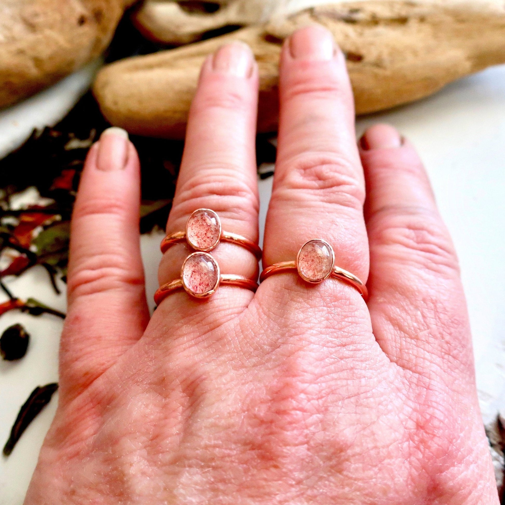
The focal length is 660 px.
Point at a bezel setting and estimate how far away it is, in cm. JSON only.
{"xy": [327, 273], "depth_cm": 12.6}
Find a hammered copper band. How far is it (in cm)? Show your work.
Position in the image: (333, 274)
Endpoints: (266, 267), (365, 286)
Span in the image = √((365 − 266)² + (286 − 267)²) = 101 px
Physical span ≈ 2.0 cm
Depth = focal length × physical span ÷ span in the image = 660 × 2.0 ÷ 101 = 13.1 cm
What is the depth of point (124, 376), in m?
0.130
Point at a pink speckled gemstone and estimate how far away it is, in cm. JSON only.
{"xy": [315, 261], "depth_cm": 12.6}
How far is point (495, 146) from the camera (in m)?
0.183
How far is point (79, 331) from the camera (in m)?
0.142
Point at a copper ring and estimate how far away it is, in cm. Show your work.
Position in the image: (316, 266)
Endpoints: (264, 268), (365, 286)
Span in the image = √((365 − 264)² + (286 − 268)²) = 103 px
Physical span ≈ 2.0 cm
Depth = focal length × physical span ÷ span in the image = 660 × 2.0 ÷ 103 = 12.8 cm
